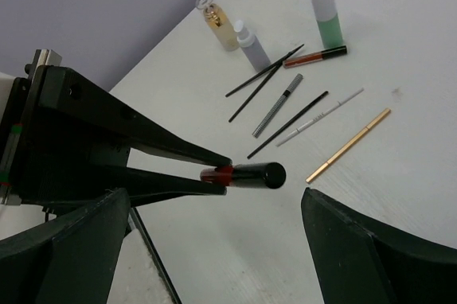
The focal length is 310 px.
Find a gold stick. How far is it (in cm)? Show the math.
Location: (349, 145)
Edges: (307, 182), (389, 109)
Size in pixels = sqrt((389 - 307)^2 + (182 - 109)^2) = 110 px
Real size ≈ 15.2 cm
Depth = focal length * real size / size in pixels = 310 * 15.2 / 110 = 42.8 cm
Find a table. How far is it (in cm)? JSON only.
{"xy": [408, 79], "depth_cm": 43.9}
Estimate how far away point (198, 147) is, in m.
0.204
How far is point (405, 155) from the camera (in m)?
0.403
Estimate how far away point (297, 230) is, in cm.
43.1
